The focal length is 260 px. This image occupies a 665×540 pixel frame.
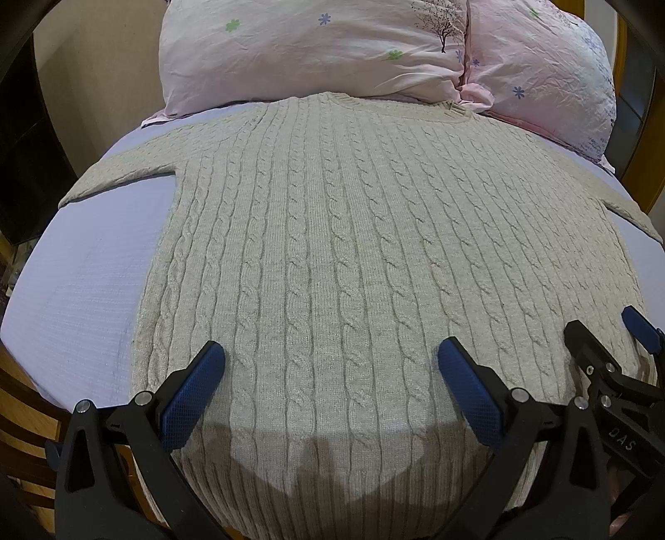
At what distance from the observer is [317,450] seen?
0.273 feet

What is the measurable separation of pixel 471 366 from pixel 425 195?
12.6cm

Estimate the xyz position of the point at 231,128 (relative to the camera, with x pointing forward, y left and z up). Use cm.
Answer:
(24.1, 11.1, 16.6)

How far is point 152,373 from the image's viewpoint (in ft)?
0.303

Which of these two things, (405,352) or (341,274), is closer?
(405,352)

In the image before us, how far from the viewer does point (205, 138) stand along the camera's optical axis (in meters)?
0.232

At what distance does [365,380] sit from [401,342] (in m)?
0.024

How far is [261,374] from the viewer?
9.9 centimetres

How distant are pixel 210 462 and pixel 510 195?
10.68 inches

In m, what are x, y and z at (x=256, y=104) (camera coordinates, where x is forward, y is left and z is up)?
(0.288, 0.101, 0.235)

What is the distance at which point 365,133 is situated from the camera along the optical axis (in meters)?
0.224

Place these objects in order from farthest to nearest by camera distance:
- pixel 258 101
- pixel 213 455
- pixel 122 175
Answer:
pixel 258 101 > pixel 122 175 > pixel 213 455

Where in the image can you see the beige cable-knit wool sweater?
(333, 257)

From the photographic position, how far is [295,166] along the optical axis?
0.187 meters

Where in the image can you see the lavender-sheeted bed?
[83,298]

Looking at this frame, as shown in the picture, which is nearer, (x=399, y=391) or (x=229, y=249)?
(x=399, y=391)

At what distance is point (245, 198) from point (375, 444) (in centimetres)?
16.1

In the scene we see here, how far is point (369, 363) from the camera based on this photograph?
0.338 feet

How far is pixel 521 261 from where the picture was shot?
13.4cm
